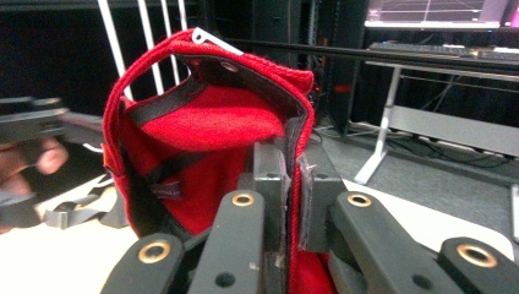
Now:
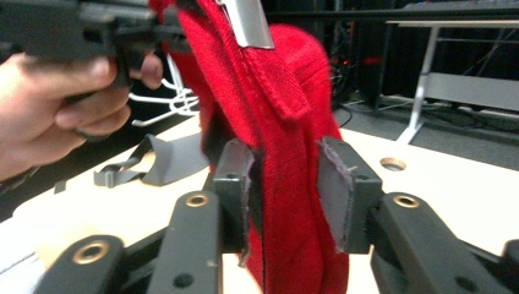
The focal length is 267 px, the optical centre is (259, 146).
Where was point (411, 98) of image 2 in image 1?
[377, 126]
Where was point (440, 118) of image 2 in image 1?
[402, 146]
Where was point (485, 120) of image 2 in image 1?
[441, 151]
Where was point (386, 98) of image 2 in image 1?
[354, 125]
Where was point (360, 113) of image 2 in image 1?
[330, 138]
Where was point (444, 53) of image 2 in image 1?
[406, 89]
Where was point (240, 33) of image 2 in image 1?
moved
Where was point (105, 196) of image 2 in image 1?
[58, 238]
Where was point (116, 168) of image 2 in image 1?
[72, 206]
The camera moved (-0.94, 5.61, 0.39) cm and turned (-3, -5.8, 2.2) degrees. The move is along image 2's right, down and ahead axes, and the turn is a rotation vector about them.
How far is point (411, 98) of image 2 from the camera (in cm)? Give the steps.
Match in image 1: (377, 126)
Lens distortion: small
Corrected for the turn = (377, 126) rotated by (3, 5.8, -2.2) degrees = (411, 105)
Parallax in y = 105 - 98 = 7 px, too small to triangulate
Depth by eye ~ 209.5 cm
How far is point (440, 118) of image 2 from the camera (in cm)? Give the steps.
Match in image 1: (402, 146)
Lens distortion: small
Corrected for the turn = (402, 146) rotated by (3, 5.8, -2.2) degrees = (439, 125)
Parallax in y = 125 - 118 = 7 px, too small to triangulate
Depth by eye ~ 185.0 cm
